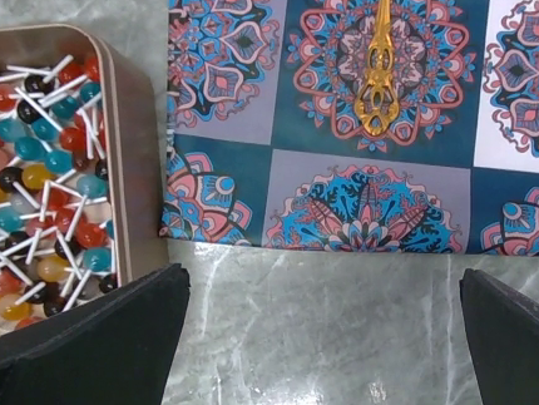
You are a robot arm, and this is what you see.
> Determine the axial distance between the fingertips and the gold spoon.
Approx. 0.15 meters
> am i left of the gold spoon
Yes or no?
Yes
